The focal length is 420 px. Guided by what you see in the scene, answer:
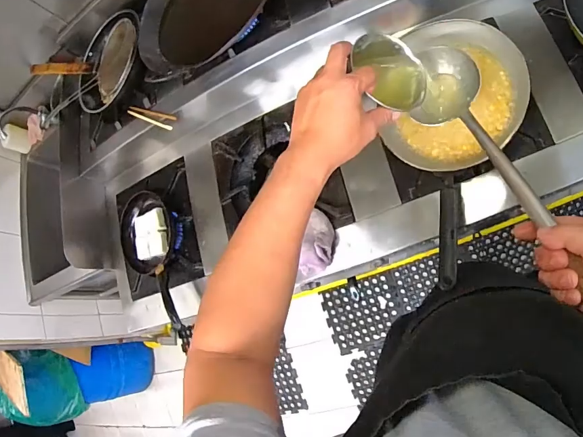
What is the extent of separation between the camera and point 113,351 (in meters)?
1.91

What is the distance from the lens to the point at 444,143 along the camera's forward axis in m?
0.68

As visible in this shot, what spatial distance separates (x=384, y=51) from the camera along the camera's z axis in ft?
1.80

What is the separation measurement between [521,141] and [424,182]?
19.6 cm

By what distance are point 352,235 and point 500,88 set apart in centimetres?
39.5

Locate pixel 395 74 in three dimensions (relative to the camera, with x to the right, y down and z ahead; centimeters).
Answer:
(14.4, -20.8, 56.4)

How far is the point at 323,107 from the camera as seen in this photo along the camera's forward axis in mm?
448

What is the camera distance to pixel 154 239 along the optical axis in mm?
1031

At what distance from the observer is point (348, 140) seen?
45.8 cm

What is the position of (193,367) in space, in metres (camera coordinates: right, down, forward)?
(-0.107, 0.148, 0.397)

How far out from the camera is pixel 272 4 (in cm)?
84.0

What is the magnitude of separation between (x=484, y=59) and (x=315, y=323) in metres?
1.29

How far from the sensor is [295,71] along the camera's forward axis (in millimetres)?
980

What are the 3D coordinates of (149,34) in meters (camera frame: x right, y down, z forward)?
(-0.380, -0.422, 0.923)

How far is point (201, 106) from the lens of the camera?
1011 millimetres
